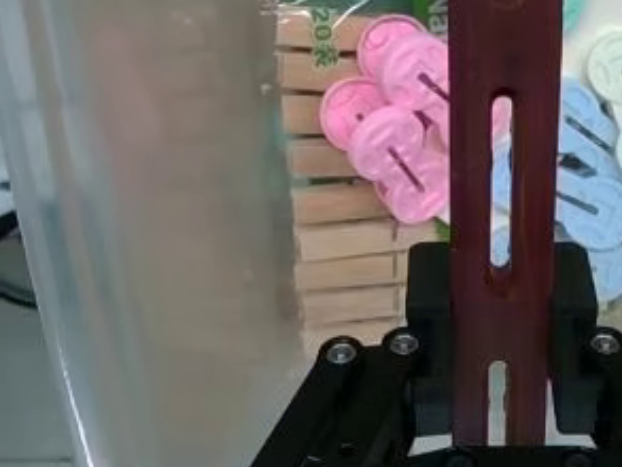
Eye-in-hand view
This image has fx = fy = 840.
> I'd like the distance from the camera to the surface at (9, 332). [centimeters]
Depth: 100 cm.
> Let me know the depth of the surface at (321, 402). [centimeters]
The depth is 15 cm.
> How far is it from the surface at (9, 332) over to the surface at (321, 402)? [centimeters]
Estimated: 91 cm.
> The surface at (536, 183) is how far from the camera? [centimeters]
15 cm, roughly.
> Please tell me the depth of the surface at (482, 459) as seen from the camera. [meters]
The depth is 0.12 m.
